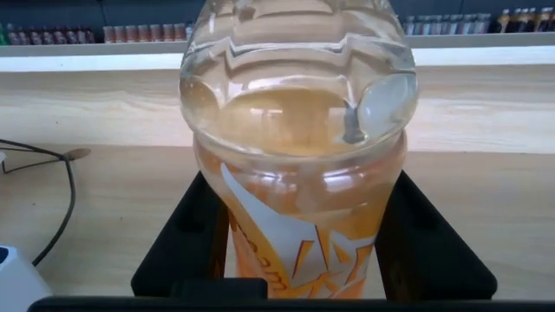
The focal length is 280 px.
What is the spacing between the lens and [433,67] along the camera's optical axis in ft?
1.217

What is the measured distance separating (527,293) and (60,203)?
498 mm

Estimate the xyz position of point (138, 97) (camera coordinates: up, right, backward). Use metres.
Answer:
(0.099, -0.227, -0.464)

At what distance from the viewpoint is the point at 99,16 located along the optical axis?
169.9 centimetres

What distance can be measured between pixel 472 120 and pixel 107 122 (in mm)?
582

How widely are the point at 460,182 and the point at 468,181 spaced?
11mm

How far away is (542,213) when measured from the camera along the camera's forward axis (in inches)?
12.13

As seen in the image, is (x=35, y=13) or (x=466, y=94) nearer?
(x=466, y=94)

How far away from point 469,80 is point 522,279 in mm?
252

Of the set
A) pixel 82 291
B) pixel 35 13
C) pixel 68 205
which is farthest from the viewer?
pixel 35 13

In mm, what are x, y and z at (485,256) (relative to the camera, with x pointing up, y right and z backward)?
(-92, 194, -261)

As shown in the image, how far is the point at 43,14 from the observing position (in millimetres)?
1684

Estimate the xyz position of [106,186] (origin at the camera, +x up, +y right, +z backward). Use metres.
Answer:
(-0.040, -0.231, -0.384)

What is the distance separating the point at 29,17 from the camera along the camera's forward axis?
1.687 m

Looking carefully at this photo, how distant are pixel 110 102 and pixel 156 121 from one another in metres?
0.082

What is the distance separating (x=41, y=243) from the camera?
29.5 cm

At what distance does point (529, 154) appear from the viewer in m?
0.416

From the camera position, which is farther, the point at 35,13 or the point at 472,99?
the point at 35,13

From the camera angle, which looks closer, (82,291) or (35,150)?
(82,291)

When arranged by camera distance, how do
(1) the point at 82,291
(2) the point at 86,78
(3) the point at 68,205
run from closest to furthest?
(1) the point at 82,291 < (3) the point at 68,205 < (2) the point at 86,78

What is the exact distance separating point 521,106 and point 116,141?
2.083ft

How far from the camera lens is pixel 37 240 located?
0.981ft

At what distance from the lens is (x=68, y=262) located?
27.3 centimetres
